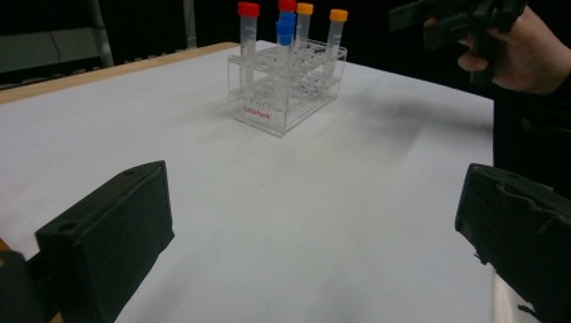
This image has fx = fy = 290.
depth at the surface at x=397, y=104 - 44.7 centimeters
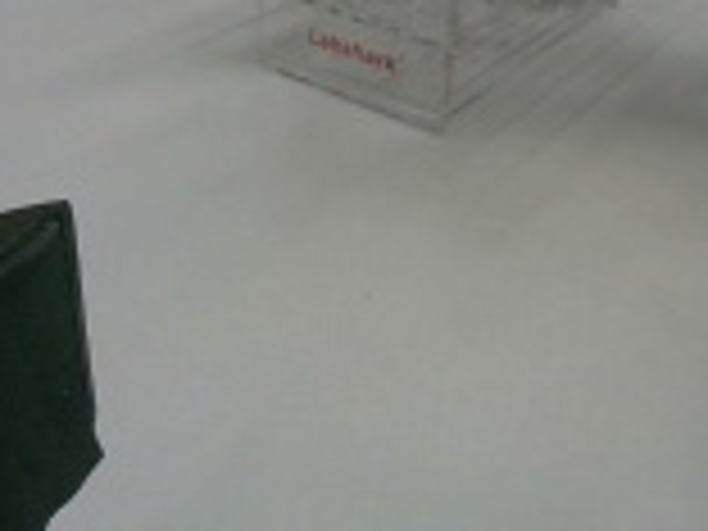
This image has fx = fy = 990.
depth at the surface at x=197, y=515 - 20.7 centimeters
